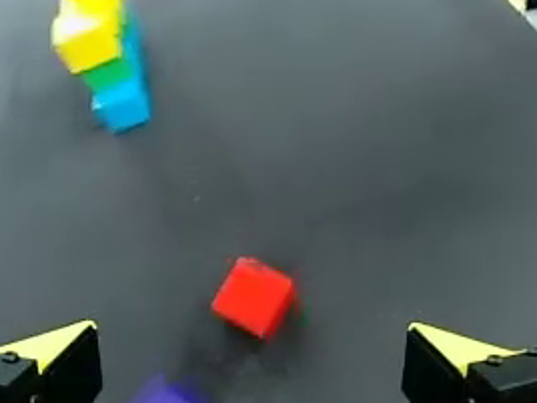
### Seen through the front of a slide of this image, which side holds the yellow cube located at (x=85, y=41), left or right?
left

### Starting at the middle of the photo, does the path to the yellow cube located at (x=85, y=41) head away from or towards the right border?
away from

### Were the photo printed and hung upside down on a wall, which of the red cube located at (x=255, y=297) or the yellow cube located at (x=85, y=41) would be seen nearer the floor?
the yellow cube

